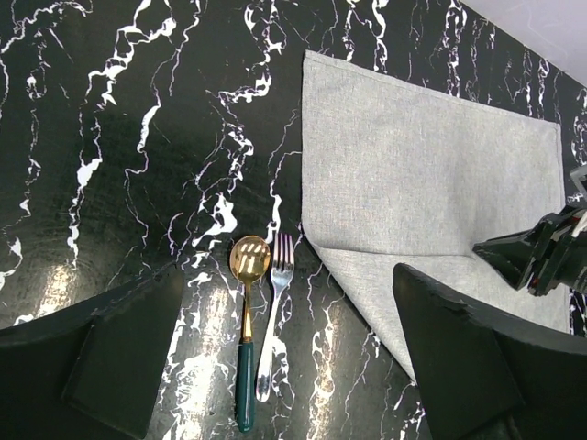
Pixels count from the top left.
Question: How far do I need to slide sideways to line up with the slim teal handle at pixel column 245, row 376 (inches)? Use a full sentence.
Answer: The lateral move that lines the hand up with the slim teal handle at pixel column 245, row 376 is 1.8 inches to the left.

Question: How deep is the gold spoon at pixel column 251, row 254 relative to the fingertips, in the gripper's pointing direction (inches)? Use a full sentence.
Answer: The approach-axis offset between the TCP and the gold spoon at pixel column 251, row 254 is 4.6 inches.

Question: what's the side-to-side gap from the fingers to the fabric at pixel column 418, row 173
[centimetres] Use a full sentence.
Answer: The lateral shift required before the jaws line up with the fabric at pixel column 418, row 173 is 16.2 centimetres to the right.

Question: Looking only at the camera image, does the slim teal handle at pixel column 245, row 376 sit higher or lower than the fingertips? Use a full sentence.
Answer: In the camera image, the slim teal handle at pixel column 245, row 376 appears lower than the fingertips.

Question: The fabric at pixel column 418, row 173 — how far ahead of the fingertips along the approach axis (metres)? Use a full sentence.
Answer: The forward distance from the fingertips along the tool axis to the fabric at pixel column 418, row 173 is 0.271 metres.

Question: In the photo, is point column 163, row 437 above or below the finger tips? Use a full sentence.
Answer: In the photo, point column 163, row 437 is below the finger tips.

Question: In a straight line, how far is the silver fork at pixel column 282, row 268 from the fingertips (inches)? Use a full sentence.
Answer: The silver fork at pixel column 282, row 268 lies roughly 8.6 inches from the fingertips.

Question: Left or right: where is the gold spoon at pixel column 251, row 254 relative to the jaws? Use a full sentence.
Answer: Measured against the claw, the gold spoon at pixel column 251, row 254 lies left.

